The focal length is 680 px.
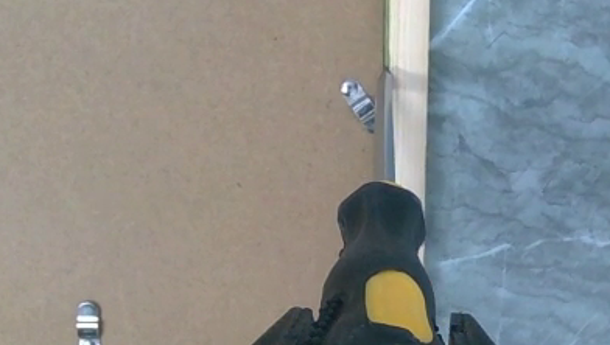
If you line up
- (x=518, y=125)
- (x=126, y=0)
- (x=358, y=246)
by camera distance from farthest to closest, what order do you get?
(x=518, y=125)
(x=126, y=0)
(x=358, y=246)

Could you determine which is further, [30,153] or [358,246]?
[30,153]

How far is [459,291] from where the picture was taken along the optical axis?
28.5 centimetres

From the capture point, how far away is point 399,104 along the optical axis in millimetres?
253

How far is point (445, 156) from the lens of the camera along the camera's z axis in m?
0.275

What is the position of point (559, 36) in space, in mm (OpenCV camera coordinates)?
(104, -56, 269)

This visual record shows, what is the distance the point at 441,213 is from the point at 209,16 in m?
0.118

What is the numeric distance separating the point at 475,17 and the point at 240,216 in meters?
0.121

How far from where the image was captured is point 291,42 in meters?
0.257

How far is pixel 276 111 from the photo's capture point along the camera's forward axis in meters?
0.260

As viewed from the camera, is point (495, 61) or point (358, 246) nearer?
point (358, 246)

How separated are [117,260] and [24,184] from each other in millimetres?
42

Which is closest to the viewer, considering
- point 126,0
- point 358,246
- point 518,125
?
point 358,246

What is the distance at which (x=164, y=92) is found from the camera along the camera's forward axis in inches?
10.14

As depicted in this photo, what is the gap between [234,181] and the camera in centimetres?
26.4

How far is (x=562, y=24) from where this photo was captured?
0.268m

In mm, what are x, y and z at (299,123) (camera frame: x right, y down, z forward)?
(-1, -18, 261)

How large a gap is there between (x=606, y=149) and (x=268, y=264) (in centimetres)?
15.1

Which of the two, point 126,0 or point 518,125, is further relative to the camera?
point 518,125

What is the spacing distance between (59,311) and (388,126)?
0.144 meters

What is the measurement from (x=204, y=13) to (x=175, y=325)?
4.69 inches

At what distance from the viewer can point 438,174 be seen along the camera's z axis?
27.6 cm

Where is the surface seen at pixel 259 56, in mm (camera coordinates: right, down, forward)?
(-16, -42, 257)
